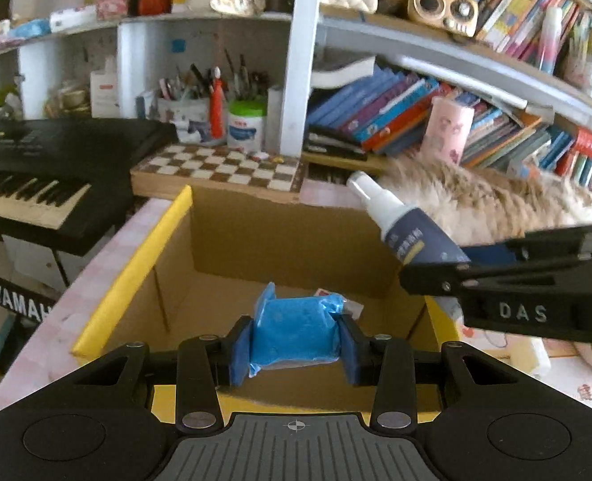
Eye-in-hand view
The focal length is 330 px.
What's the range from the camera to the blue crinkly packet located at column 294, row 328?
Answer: It's roughly 132 mm from the lens.
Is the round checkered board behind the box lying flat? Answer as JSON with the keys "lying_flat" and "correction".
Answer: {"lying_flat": true, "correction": "The checkered board is rectangular, not round."}
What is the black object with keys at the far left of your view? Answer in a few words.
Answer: A Yamaha electronic keyboard
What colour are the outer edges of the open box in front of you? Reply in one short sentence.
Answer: The box's outer edges are yellow.
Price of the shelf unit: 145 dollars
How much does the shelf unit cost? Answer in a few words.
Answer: 145 dollars
